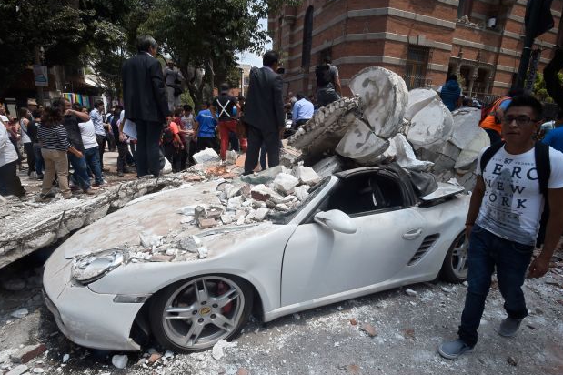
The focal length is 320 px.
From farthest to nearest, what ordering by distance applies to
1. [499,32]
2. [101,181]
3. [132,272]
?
[499,32], [101,181], [132,272]

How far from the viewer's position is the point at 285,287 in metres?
2.38

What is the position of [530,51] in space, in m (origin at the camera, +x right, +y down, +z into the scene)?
(3.78, -2.06, 4.86)

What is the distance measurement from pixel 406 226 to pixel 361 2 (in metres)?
12.4

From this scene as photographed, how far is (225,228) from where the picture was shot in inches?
94.5

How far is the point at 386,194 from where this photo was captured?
9.84ft

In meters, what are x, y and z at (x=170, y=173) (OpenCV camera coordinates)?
(-1.79, -0.23, 5.17)

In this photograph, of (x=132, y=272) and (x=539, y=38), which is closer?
(x=132, y=272)

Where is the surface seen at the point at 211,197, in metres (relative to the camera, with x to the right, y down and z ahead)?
(-0.68, 0.09, 3.13)

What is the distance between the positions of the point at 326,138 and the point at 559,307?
2.93 meters

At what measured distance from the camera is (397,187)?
295 cm

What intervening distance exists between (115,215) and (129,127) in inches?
76.0

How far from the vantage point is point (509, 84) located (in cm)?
1632

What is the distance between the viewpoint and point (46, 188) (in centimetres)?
541

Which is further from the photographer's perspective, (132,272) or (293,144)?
(293,144)

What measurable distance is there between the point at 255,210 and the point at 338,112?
5.19 feet

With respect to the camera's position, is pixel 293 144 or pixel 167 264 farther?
pixel 293 144

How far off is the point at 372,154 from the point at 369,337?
1703 millimetres

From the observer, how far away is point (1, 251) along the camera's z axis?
2342mm

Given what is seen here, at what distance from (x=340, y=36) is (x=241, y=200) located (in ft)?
41.5

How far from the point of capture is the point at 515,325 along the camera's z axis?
8.44ft

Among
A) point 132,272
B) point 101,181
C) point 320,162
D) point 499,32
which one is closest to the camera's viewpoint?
point 132,272

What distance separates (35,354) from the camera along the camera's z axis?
220cm
